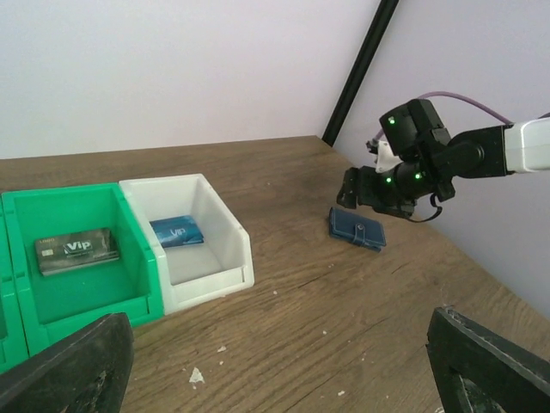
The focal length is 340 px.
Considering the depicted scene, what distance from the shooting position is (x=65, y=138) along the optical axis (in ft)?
1.837

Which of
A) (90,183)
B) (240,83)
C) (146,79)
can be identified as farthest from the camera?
(240,83)

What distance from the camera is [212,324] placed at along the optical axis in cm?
40.9

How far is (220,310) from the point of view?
427 mm

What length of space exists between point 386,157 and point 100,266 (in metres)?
0.447

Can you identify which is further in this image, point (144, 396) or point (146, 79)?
point (146, 79)

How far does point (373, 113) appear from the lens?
0.887 metres

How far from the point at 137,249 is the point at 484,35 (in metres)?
0.750

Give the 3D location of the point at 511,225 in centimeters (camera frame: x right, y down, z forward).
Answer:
(48.2, 3.4, 68.8)

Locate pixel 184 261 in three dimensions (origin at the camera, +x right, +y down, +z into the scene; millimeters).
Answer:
(-131, 72, 468)

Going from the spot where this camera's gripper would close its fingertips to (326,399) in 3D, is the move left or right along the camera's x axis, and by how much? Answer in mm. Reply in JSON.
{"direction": "right", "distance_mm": 54}

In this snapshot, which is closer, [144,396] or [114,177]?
[144,396]

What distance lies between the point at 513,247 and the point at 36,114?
907 millimetres

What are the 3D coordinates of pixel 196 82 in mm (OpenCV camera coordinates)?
(-157, -242, 640)

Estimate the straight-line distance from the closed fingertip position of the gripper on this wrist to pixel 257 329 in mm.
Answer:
348

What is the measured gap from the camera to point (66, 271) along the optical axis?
1.311 ft

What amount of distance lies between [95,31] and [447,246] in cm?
74.8

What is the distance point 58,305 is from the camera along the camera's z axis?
36.5 centimetres

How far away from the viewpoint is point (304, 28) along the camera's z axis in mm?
711

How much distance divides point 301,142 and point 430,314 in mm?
538

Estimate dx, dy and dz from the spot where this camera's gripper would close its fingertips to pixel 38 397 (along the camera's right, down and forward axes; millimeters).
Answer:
(-44, -1, -35)

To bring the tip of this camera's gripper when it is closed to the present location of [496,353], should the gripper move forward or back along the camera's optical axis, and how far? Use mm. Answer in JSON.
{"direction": "back", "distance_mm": 29}

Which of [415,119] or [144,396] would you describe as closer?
[144,396]

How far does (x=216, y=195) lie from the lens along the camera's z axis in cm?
47.9

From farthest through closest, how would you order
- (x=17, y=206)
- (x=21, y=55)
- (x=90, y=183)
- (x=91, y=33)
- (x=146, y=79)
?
(x=146, y=79) → (x=90, y=183) → (x=91, y=33) → (x=21, y=55) → (x=17, y=206)

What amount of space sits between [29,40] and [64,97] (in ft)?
0.289

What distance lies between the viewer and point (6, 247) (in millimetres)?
316
